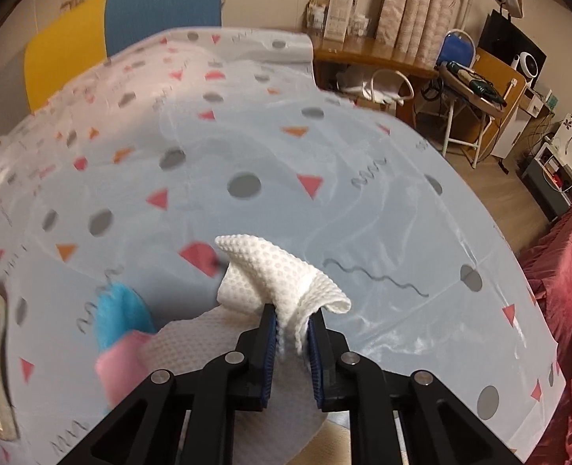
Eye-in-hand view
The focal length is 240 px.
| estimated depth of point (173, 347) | 10 cm. |
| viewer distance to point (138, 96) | 26 cm. |
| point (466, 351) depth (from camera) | 14 cm. |
